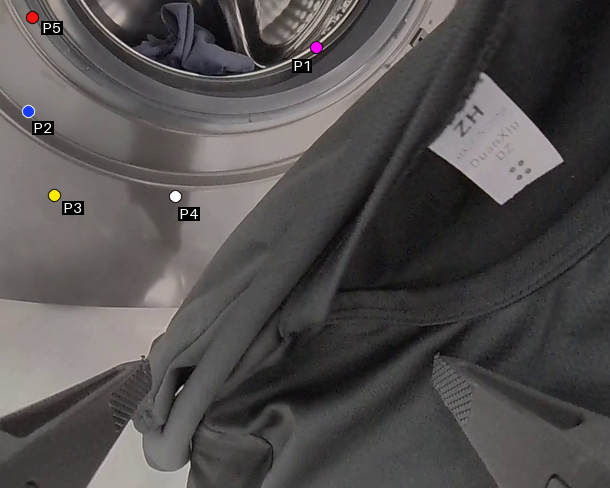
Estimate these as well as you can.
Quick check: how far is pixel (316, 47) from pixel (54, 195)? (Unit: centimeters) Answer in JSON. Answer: {"result_cm": 30.4}
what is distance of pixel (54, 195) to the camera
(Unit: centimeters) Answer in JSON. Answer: {"result_cm": 21.7}
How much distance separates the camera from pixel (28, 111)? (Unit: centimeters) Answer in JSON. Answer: {"result_cm": 16.1}
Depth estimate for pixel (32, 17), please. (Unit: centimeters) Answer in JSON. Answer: {"result_cm": 11.6}
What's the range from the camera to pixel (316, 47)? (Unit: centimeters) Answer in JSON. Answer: {"result_cm": 28.6}
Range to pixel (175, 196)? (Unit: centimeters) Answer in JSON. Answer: {"result_cm": 27.7}
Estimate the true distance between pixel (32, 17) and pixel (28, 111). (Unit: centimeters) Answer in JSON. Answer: {"result_cm": 7.4}
